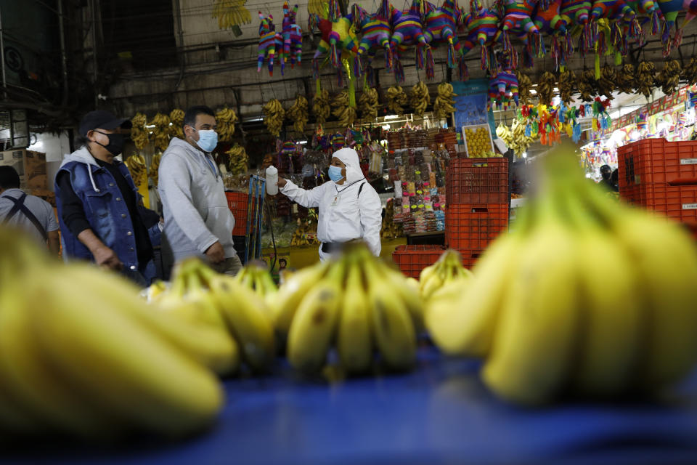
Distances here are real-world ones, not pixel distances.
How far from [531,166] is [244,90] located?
780cm

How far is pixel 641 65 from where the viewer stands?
7359mm

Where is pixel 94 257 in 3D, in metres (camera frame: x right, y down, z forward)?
(-1.65, 0.16, 3.06)

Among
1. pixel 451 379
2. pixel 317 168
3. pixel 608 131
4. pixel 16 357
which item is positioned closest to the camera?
pixel 16 357

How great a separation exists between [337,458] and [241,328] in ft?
1.35

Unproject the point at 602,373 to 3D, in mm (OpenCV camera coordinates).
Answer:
(348, 193, 645)

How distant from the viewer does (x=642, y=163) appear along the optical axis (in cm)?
489

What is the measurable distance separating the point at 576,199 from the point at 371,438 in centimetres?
46

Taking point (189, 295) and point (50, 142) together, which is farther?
point (50, 142)

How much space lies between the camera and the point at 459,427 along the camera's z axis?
0.62m

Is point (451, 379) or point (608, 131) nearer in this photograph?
point (451, 379)

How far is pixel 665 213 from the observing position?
15.9 feet

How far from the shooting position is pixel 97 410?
0.59 meters

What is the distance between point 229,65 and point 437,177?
13.1 ft

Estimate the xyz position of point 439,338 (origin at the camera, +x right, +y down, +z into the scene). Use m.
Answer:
(0.18, 0.21, 0.92)

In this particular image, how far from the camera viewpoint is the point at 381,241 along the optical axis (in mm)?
6762

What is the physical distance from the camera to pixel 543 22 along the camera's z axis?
5.86 meters

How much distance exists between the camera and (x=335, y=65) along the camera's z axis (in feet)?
20.3

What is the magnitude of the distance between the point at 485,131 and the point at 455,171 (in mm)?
2868

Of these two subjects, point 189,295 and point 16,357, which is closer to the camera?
point 16,357

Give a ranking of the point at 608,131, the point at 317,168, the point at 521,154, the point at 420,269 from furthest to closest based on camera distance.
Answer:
the point at 608,131 → the point at 521,154 → the point at 317,168 → the point at 420,269

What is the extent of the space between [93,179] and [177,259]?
72 centimetres

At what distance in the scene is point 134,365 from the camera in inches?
22.4
